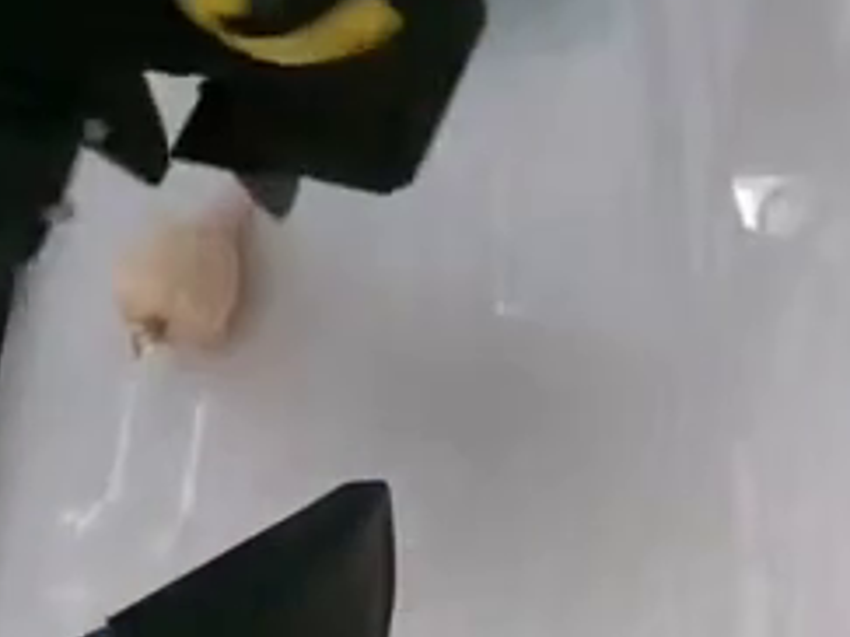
How far back from the lens is the whitish garlic bulb at pixel (180,278), in centimeters? Number only.
37.4
I'm curious how wide the whitish garlic bulb at pixel (180,278) is. In centimeters, please. Number only.
4.0
